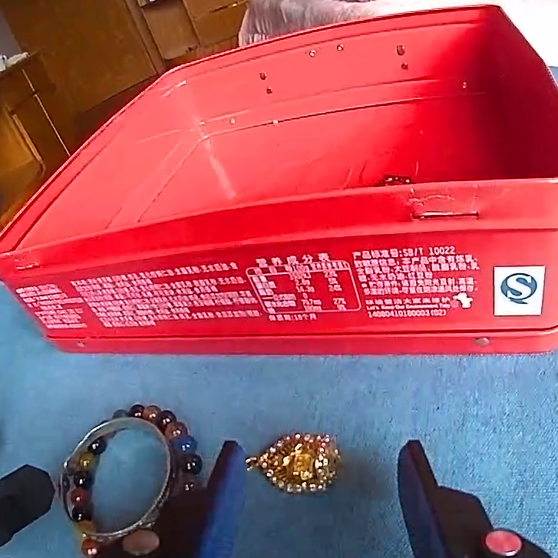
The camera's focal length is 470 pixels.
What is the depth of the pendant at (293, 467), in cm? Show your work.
Actual span ≈ 1.9 cm
Edge pixels: (290, 434), (297, 494)
Apparent span = √((297 − 290)² + (494 − 434)²) = 60 px
Depth = focal length × actual span / apparent span = 470 × 1.9 / 60 = 14.9 cm
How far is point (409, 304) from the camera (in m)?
0.14
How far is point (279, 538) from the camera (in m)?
0.13
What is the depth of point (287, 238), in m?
0.13
